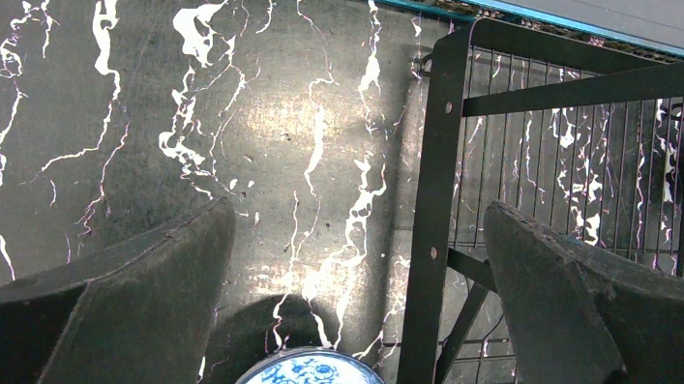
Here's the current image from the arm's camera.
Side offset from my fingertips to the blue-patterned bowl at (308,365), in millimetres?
36 left
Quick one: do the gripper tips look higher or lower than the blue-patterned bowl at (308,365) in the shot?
higher
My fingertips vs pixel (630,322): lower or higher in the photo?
higher
